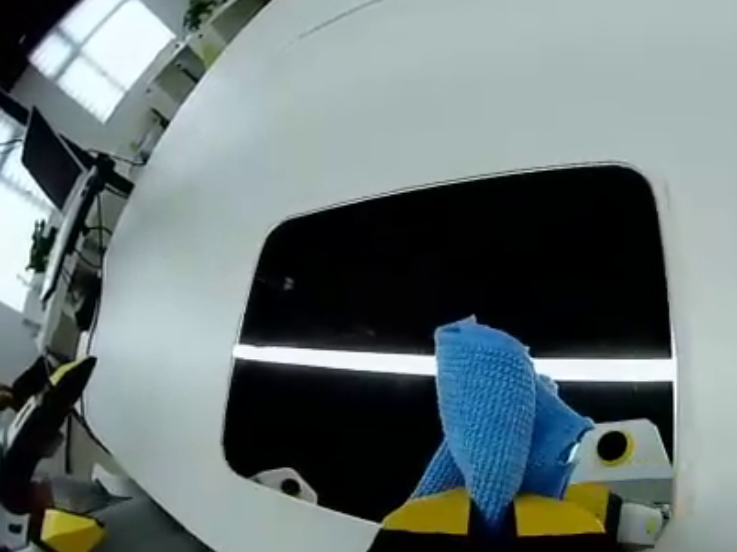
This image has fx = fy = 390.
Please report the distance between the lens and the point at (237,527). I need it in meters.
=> Roughly 0.186 meters.
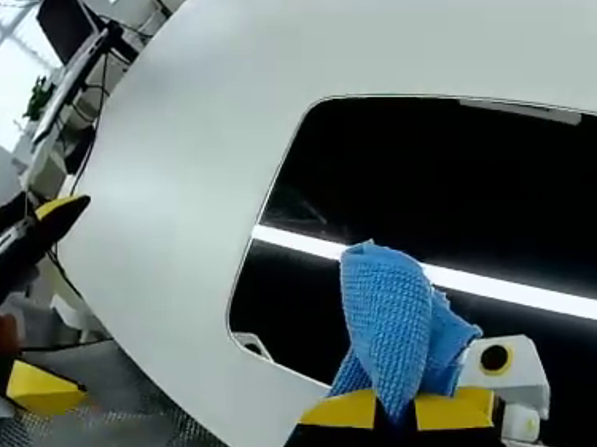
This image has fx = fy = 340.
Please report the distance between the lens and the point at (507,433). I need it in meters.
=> Roughly 0.091 meters.
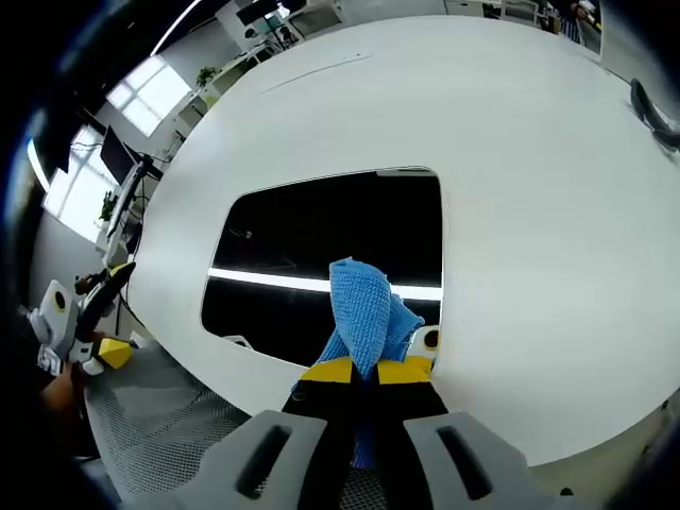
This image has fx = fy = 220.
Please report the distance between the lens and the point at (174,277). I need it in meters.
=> Roughly 0.253 meters.
